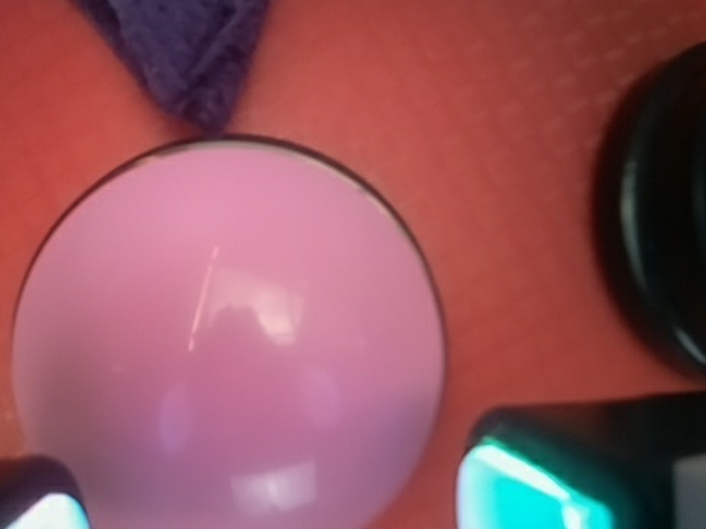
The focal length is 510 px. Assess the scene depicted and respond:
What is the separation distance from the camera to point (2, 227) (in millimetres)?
101

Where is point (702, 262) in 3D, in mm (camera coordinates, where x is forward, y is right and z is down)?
(105, 70, -1)

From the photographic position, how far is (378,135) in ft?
0.382

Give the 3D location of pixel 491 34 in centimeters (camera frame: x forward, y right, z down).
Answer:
(12.3, 3.2, -5.3)

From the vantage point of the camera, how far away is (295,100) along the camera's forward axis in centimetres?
11.3

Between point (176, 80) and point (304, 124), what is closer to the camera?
point (176, 80)

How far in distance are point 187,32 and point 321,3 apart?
0.119ft

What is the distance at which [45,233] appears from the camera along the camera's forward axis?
102 mm

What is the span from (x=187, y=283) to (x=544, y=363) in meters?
0.086

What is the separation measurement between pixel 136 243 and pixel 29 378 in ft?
0.090

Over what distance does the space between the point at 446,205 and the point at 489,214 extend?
0.010 meters

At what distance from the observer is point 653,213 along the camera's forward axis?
0.367 feet

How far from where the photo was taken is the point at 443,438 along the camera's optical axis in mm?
117

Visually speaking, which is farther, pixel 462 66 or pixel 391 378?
pixel 462 66

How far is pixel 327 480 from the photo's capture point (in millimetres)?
79

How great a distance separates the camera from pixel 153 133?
0.354ft

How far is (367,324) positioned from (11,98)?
0.092 metres

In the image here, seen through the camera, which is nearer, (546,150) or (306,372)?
(306,372)

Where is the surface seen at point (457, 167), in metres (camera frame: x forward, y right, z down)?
(0.120, 0.024, -0.022)

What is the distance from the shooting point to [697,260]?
106 mm

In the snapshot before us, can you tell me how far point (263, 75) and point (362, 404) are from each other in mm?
74
